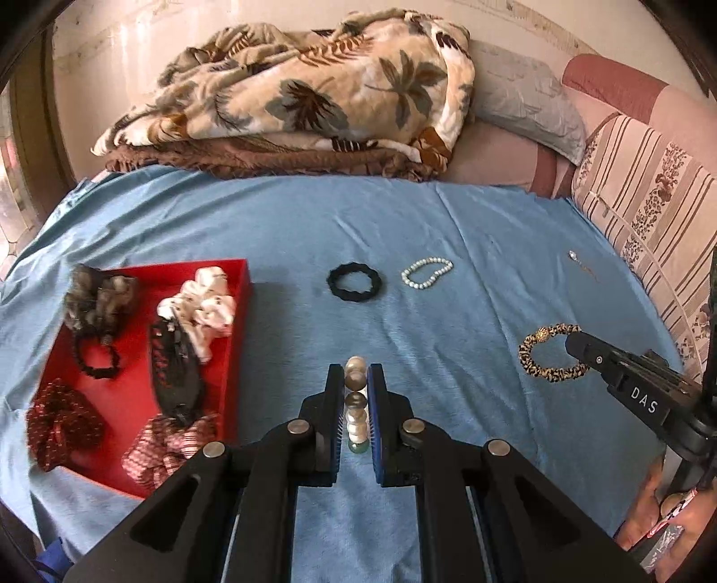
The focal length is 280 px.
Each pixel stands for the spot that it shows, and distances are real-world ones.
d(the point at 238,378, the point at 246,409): 29 mm
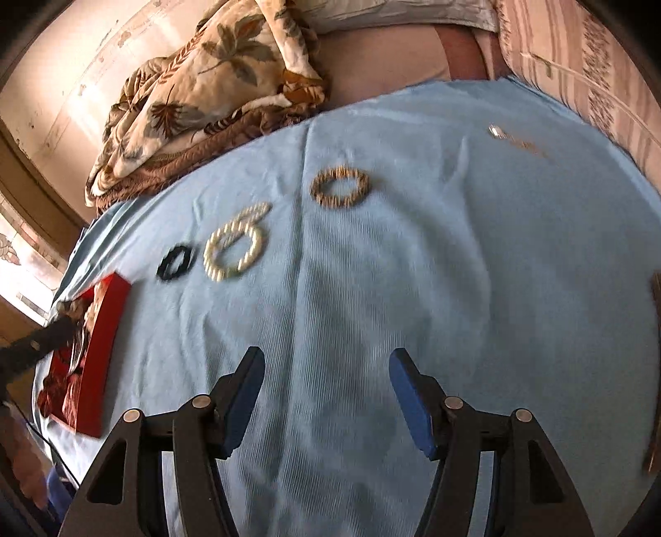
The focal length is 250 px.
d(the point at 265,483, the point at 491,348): 156 mm
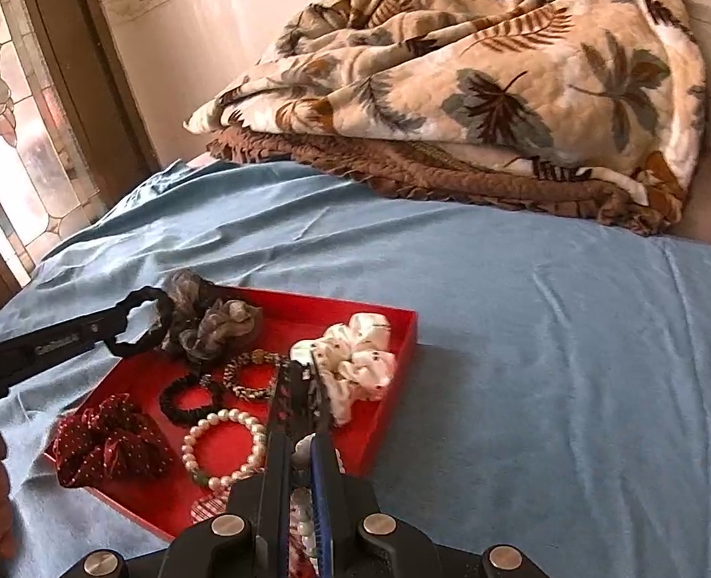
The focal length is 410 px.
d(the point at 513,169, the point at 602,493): 414 mm
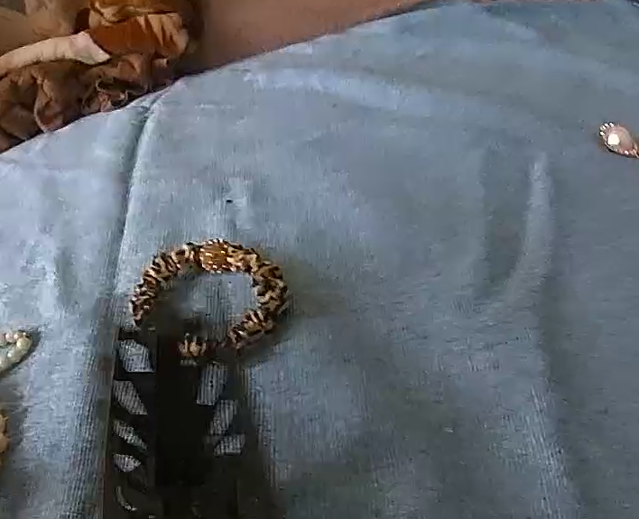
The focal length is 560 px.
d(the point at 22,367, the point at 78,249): 70 mm
